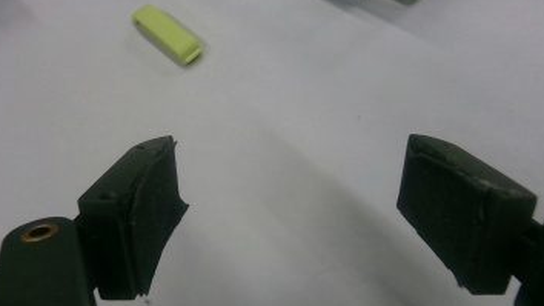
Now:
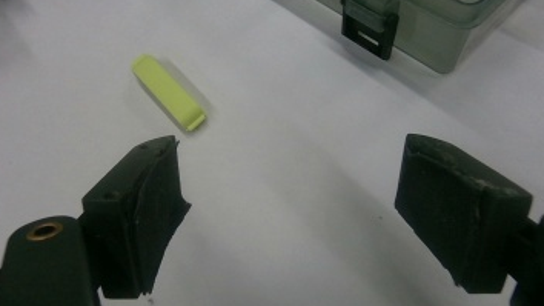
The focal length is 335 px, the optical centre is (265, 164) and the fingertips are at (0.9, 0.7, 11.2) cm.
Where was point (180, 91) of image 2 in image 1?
[178, 29]
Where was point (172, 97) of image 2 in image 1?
[170, 34]
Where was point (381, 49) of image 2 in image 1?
out of view
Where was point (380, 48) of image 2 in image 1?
out of view
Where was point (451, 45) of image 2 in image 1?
out of view
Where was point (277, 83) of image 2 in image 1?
[265, 23]
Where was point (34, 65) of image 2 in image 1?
[36, 24]
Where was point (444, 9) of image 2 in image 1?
out of view
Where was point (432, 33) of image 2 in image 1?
out of view
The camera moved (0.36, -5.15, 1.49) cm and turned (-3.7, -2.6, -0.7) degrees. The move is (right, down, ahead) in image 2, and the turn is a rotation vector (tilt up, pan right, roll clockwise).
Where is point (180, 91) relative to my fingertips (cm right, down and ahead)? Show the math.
In image 1: (178, 29)
Lens distortion: small
With the camera's turn undone = (178, 29) rotated by (3.7, 2.6, 0.7) degrees = (194, 4)
Parallax in y = 4 - 91 = -87 px
Pixels from centre = 4 - 164 = -160 px
Depth = (focal length × move down - pixels from centre × move ahead) / parallax = (335 × (-5.15) - (-160) × 1.49) / (-87) = (-1725.25 - (-238.4)) / (-87) = -1486.85 / (-87) = 17.1 cm
Right of the camera = (x - centre x) × depth / focal length = (180 - 265) × 17.1 / 335 = -4.3 cm
Down from the camera = (y - centre y) × depth / focal length = (91 - 164) × 17.1 / 335 = -3.7 cm
From the fingertips = (right, down, depth) - fingertips = (-4.3, -3.7, 17.1) - (0.9, 0.7, 11.2) = (-5.2, -4.4, 5.9) cm
Would the fingertips close on that exact spot? no
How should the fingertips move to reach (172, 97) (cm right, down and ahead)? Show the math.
In image 1: (170, 34)
Lens distortion: small
With the camera's turn undone = (170, 34) rotated by (3.7, 2.6, 0.7) degrees = (186, 9)
Parallax in y = 9 - 97 = -88 px
Pixels from centre = 9 - 164 = -155 px
Depth = (focal length × move down - pixels from centre × move ahead) / parallax = (335 × (-5.15) - (-155) × 1.49) / (-88) = (-1725.25 - (-230.95)) / (-88) = -1494.3 / (-88) = 17.0 cm
Right of the camera = (x - centre x) × depth / focal length = (172 - 265) × 17.0 / 335 = -4.7 cm
Down from the camera = (y - centre y) × depth / focal length = (97 - 164) × 17.0 / 335 = -3.4 cm
From the fingertips = (right, down, depth) - fingertips = (-4.7, -3.4, 17.0) - (0.9, 0.7, 11.2) = (-5.6, -4.1, 5.8) cm
Would the fingertips close on that exact spot? no
